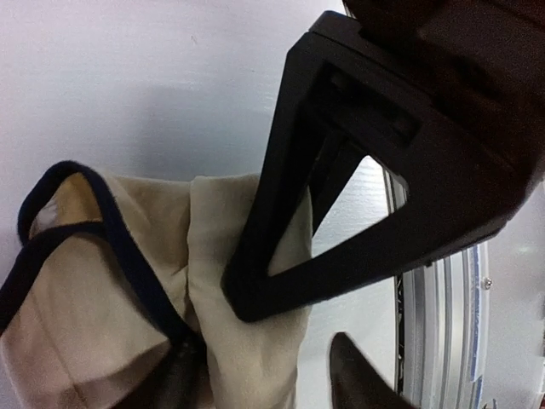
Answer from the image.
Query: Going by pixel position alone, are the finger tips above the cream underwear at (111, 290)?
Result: No.
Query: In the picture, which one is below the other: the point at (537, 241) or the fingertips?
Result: The fingertips.
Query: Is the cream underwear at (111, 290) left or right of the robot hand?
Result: Left.
